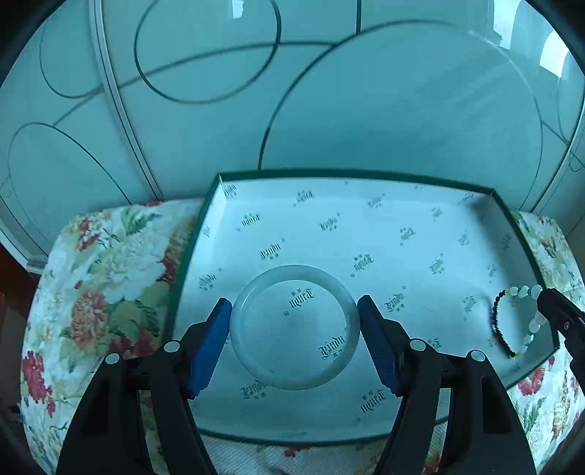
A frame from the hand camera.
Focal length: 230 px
camera-to-pixel [277, 417] distance (cm): 11.1
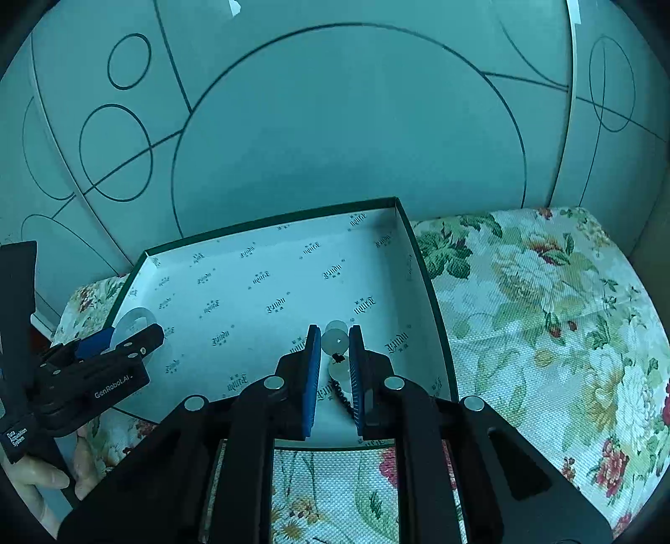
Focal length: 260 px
camera-to-pixel [382, 371] distance (cm): 8.7
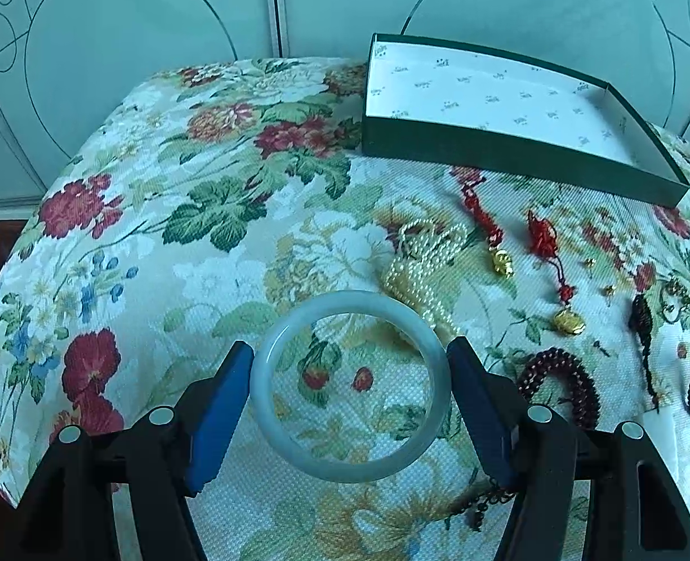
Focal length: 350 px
camera-to-pixel [592, 303] distance (cm): 17.9
